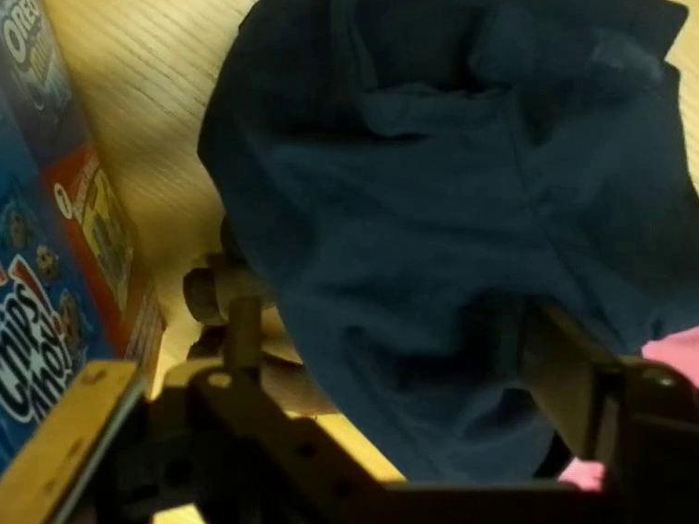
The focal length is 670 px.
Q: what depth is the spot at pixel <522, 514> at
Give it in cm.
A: 9.1 cm.
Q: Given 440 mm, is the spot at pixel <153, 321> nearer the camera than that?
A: Yes.
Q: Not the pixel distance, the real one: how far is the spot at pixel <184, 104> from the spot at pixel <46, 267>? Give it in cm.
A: 15.2 cm.
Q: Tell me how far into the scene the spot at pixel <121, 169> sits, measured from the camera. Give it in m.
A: 0.338 m.
